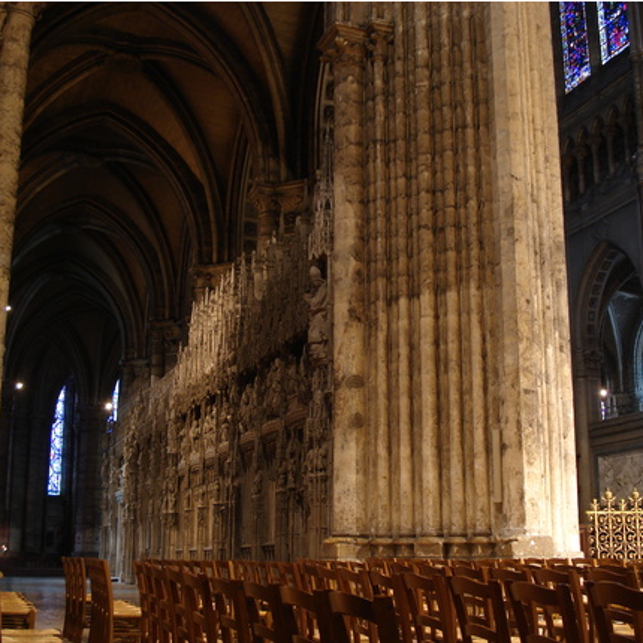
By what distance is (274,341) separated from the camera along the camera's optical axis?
14.8 m

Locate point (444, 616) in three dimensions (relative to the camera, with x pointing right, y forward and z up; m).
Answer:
(0.49, 3.64, -1.18)

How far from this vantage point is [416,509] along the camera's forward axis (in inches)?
398

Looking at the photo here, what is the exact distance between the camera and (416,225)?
10.7m

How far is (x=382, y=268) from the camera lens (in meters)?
10.9

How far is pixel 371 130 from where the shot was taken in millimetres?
11486

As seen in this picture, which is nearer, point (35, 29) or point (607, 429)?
point (35, 29)

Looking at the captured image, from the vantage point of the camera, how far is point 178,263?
28063 mm

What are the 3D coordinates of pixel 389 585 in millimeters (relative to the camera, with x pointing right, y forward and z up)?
(317, 4269, -1229)

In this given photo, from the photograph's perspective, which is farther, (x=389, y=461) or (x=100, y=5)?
(x=100, y=5)

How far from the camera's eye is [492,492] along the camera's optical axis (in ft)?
31.0

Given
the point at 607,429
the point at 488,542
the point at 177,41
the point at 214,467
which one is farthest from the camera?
the point at 607,429

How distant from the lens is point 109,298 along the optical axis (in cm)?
3361

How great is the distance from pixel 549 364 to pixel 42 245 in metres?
25.7

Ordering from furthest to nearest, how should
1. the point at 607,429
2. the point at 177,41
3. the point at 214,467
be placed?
the point at 607,429 → the point at 177,41 → the point at 214,467

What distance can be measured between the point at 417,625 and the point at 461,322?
6.56 metres

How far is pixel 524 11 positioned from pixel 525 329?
3.89m

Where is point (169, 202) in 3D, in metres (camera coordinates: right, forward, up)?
(-4.57, 27.98, 3.58)

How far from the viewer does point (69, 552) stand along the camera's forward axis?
42.8 metres

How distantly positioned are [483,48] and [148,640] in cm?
804

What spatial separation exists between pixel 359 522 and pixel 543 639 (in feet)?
23.3

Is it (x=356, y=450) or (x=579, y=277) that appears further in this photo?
(x=579, y=277)

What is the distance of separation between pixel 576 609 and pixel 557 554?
6.36 metres
